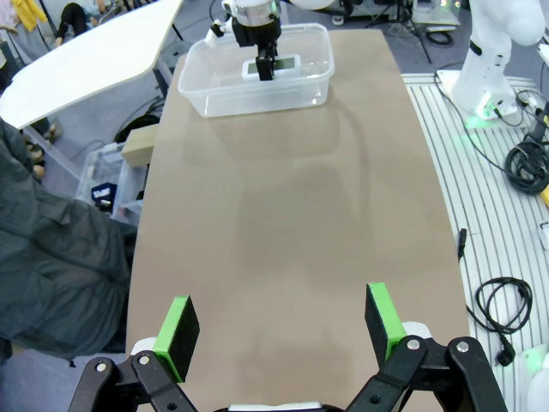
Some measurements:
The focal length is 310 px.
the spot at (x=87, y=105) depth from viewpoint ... 235 cm.
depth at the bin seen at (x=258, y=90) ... 60 cm.
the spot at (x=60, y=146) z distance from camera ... 219 cm.
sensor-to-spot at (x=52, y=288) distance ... 45 cm.
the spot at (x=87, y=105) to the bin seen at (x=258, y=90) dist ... 253 cm.
